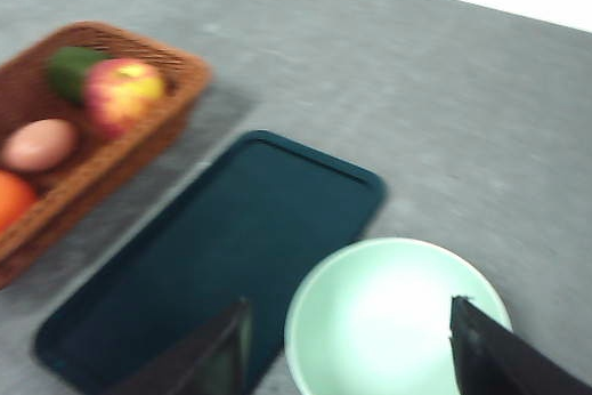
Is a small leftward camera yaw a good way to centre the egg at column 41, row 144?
yes
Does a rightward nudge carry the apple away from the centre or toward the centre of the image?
toward the centre
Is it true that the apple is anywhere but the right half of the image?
yes
